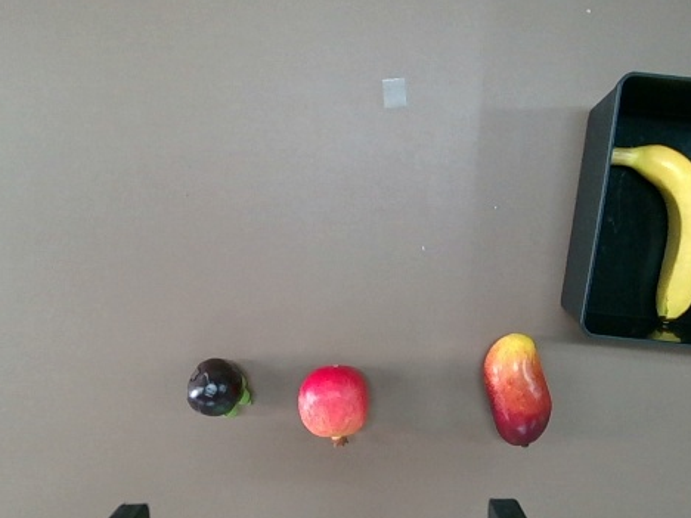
[request] how far away is the spot at 55,316 from the spot at 572,498
I need it in m.
[reply] 0.636
[request] how far away is the spot at 685,325 from the spot at 353,263
I need it in m.
[reply] 0.372
[request] how far away is the spot at 115,385 from the spot at 443,64
I need it in m.
[reply] 0.517
[request] The spot at 353,263 — depth (m)?
[reply] 0.636
[request] Estimate the distance from the camera to the spot at 572,498. I need it in m.
[reply] 0.636
